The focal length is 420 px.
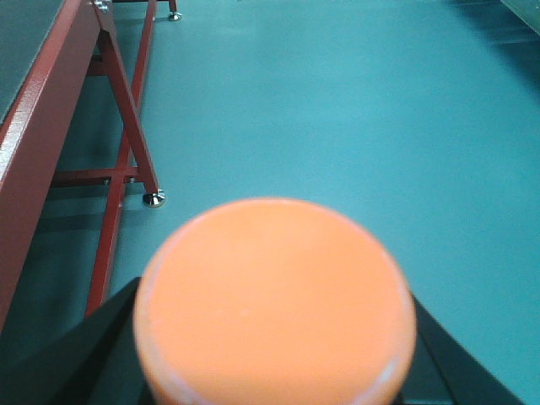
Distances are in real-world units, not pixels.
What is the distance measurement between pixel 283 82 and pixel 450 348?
183.2cm

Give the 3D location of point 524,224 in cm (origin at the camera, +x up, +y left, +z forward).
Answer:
(-13.5, -86.9, 138.1)

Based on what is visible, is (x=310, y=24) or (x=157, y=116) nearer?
(x=157, y=116)

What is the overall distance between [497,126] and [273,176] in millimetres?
950

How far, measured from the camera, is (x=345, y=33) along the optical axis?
2.138 meters

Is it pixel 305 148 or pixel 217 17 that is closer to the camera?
pixel 305 148

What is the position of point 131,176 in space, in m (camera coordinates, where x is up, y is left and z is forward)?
(0.023, 0.406, 1.313)

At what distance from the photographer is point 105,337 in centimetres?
10.3

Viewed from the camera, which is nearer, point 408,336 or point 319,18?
point 408,336

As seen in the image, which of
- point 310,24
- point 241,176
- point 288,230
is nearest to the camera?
point 288,230

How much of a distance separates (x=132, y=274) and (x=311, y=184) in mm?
667

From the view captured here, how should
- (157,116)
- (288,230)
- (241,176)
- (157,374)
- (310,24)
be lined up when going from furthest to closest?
(310,24) > (157,116) > (241,176) > (288,230) > (157,374)

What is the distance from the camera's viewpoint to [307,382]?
3.07 inches

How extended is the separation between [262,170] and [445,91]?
93.2 centimetres

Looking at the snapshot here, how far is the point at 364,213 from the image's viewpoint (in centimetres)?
139.8

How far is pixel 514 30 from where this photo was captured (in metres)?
2.170

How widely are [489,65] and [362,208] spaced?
1117 mm

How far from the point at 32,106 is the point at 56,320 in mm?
786

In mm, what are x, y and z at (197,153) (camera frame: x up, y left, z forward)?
(116, 238, 1569)

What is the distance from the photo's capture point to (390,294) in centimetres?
9.3

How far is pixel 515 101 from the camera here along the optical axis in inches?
70.79

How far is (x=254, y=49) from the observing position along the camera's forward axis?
203.0 centimetres

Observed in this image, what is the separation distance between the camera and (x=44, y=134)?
60.8 centimetres
